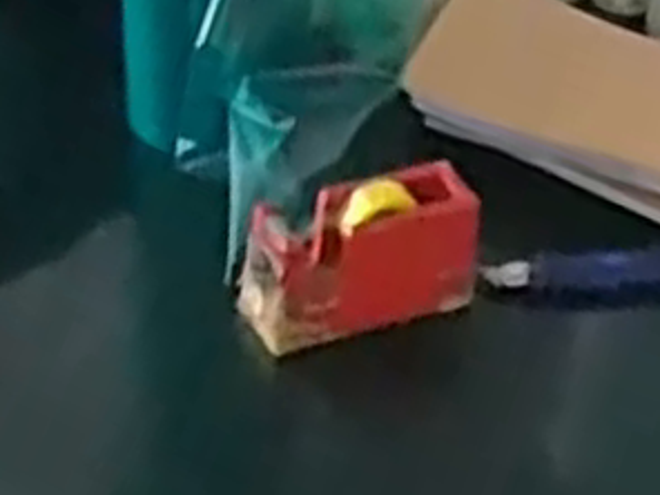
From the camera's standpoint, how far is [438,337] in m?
0.943

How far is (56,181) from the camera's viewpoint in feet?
4.104

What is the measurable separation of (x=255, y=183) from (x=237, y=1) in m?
0.114

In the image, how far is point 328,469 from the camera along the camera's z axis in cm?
94.4

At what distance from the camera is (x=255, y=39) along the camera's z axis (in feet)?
3.200

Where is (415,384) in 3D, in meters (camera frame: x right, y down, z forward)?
(0.054, 0.086, 0.948)

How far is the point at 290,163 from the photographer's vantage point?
0.976m

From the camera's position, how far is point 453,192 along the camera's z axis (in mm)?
909

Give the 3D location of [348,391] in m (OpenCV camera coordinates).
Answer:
(0.012, 0.089, 0.934)

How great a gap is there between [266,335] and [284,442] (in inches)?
3.06

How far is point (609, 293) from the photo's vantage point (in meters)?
0.968

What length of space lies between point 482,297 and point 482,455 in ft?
0.374

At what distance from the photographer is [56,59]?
4.028ft

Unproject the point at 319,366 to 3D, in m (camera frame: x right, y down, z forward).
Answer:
(-0.006, 0.072, 0.919)

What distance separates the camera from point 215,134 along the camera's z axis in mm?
1003
